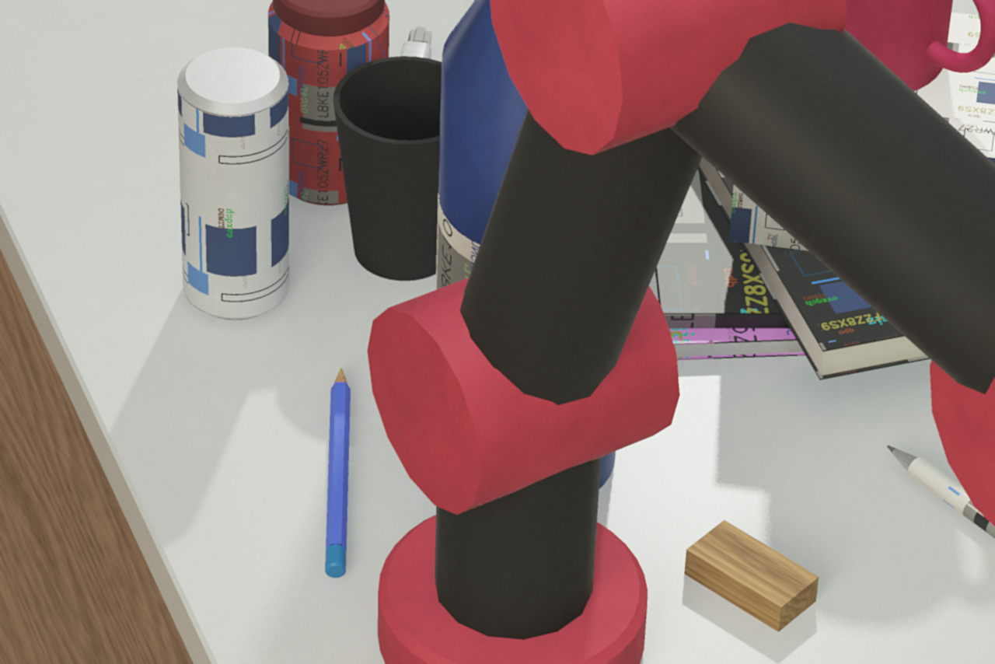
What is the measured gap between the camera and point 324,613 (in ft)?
5.96

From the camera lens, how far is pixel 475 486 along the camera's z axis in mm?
1660

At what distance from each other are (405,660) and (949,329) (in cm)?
37.5

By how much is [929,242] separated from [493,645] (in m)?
0.36

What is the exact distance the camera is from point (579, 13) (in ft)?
4.74

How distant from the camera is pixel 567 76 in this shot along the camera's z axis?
57.83 inches

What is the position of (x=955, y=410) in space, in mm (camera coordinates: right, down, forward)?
(176, 30, 1526)

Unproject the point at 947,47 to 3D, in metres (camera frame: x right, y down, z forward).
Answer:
(0.224, -0.141, 1.975)

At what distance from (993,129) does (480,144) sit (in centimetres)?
30.9

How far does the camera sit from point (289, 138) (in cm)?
201.7

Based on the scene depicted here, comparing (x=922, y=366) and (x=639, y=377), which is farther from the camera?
(x=922, y=366)

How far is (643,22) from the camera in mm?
1432

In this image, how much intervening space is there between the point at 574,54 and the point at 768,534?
46.2cm

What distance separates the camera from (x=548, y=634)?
1.76 m

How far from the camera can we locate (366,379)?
6.366 ft

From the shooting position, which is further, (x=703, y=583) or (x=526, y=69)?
(x=703, y=583)

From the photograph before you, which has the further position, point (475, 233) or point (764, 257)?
point (764, 257)
